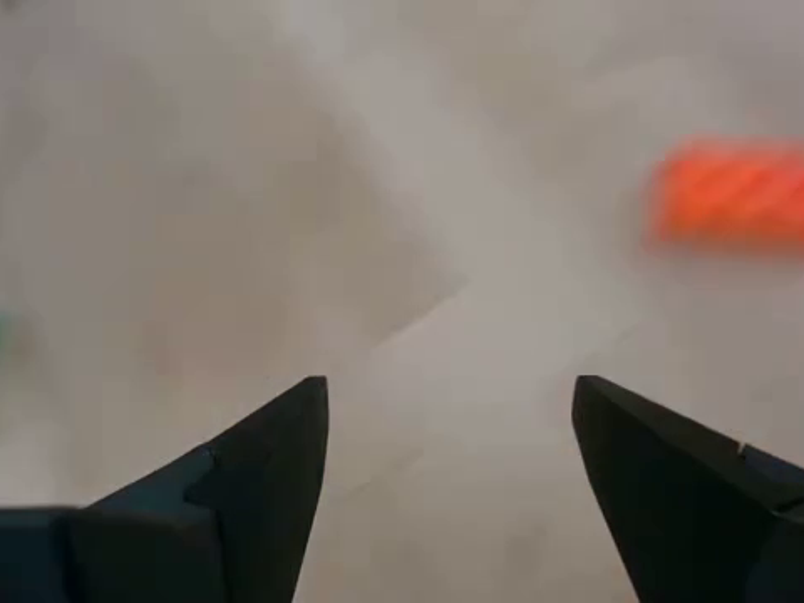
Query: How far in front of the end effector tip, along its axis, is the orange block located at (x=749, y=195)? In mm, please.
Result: About 99 millimeters
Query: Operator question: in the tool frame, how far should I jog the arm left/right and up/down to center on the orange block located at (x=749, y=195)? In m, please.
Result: Right: 0.115 meters; up: 0.025 meters
